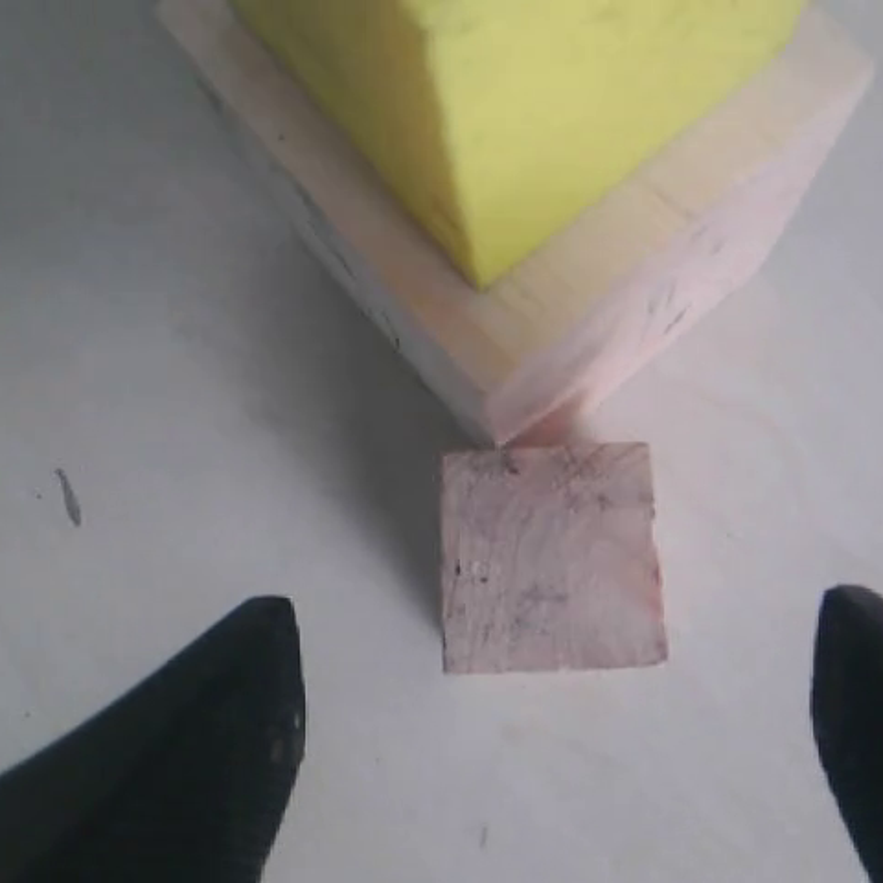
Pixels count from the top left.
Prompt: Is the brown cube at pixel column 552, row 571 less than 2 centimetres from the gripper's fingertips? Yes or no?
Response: No

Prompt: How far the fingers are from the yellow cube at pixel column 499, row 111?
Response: Around 7.0 centimetres

